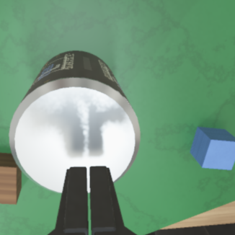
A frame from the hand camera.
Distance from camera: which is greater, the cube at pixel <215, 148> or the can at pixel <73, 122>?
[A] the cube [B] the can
A
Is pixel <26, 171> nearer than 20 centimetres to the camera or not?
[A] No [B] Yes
B
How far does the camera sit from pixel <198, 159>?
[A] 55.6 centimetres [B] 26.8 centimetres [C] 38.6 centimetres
B
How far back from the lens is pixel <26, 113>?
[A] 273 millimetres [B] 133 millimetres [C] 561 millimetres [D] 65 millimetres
B
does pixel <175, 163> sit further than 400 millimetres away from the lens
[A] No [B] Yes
A
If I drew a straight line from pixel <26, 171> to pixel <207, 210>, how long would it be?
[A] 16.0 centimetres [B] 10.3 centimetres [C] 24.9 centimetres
C
